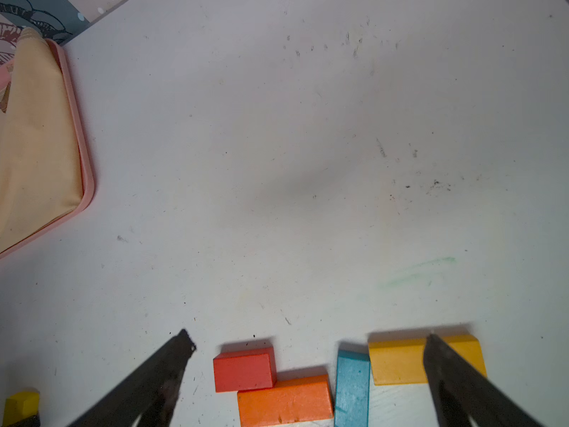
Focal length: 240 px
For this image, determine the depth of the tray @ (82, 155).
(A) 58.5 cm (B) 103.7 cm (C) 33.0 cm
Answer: (C) 33.0 cm
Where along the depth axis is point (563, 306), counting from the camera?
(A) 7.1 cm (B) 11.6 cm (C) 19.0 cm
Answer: (C) 19.0 cm
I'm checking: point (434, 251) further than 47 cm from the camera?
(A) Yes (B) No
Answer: (B) No
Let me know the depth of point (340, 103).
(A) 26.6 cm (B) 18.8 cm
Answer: (A) 26.6 cm
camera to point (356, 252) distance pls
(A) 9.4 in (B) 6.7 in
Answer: (A) 9.4 in
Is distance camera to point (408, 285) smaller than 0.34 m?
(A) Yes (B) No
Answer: (A) Yes
